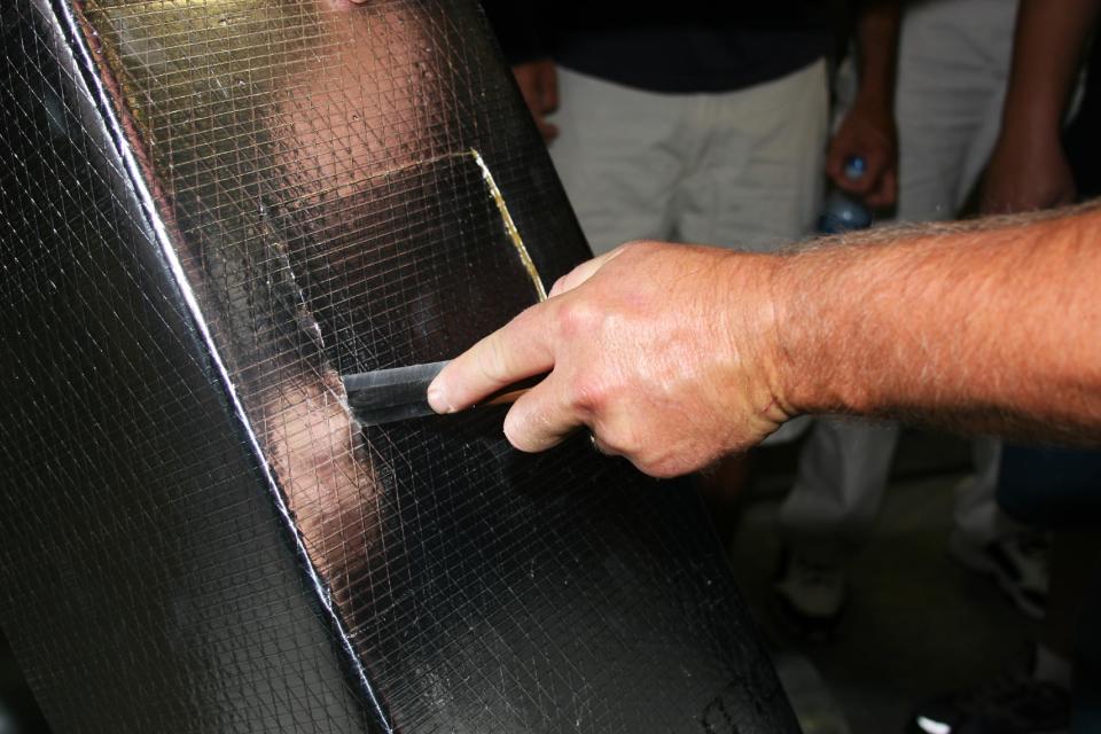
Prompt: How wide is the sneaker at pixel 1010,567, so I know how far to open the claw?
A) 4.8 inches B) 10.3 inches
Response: A

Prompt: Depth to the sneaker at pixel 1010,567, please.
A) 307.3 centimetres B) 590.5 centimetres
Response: A

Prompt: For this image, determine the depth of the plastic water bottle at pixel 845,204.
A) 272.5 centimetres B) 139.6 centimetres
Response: A

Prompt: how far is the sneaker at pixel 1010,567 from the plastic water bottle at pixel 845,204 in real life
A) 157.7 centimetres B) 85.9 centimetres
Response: B

